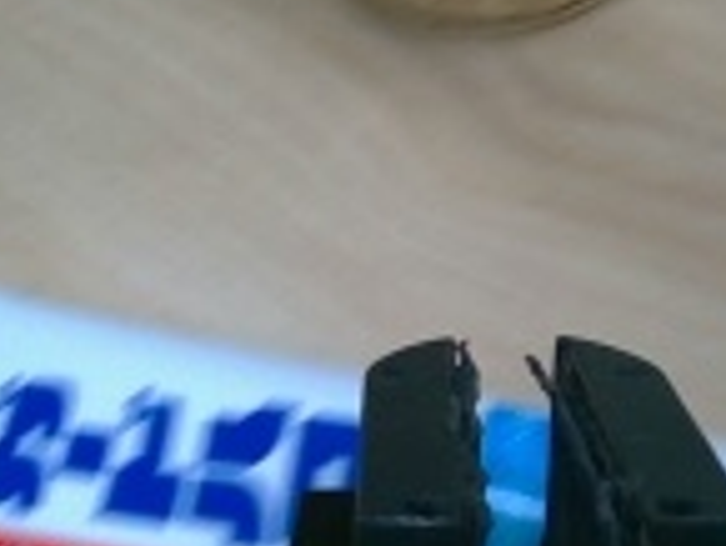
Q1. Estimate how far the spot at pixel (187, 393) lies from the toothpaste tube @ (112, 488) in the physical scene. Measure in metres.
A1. Roughly 0.019 m

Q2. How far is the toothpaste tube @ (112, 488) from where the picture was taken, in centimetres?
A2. Roughly 15.9 cm

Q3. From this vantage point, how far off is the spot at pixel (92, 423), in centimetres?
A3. Roughly 16.6 cm

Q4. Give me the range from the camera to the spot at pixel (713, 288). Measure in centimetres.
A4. Roughly 17.2 cm

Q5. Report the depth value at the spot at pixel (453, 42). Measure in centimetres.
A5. Roughly 21.2 cm

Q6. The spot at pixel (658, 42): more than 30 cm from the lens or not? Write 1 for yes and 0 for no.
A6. 0

